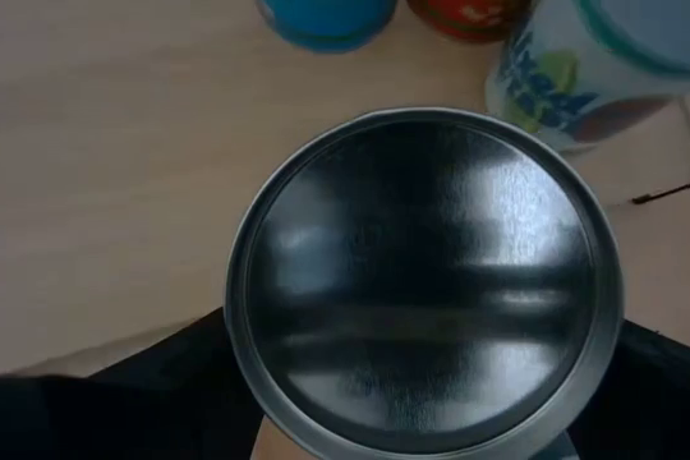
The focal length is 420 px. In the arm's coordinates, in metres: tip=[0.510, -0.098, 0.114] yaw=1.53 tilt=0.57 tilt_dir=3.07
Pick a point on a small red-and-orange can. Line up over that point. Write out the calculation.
Small red-and-orange can: pixel (481, 21)
Spot straight below the gripper: (415, 305)
Offset right in the image ≈ 0.035 m
Offset up in the image ≈ 0.125 m
Image right, in the arm's axes = (cos(yaw), sin(yaw)) = (cos(1.53), sin(1.53)) = (0.041, 0.999)
Image up, in the arm's axes = (-sin(yaw), cos(yaw)) = (-0.999, 0.041)
Move = offset right × image right + offset up × image up = 0.035 × (0.041, 0.999) + 0.125 × (-0.999, 0.041) = (-0.123, 0.040) m
New position = tip + move = (0.510, -0.098) + (-0.123, 0.040) = (0.387, -0.058) m
Distance to move = √((-0.123)² + 0.040²) = 0.129 m
Lined up before the move (within 0.02 m)? 0.129 ≥ 0.02, so no
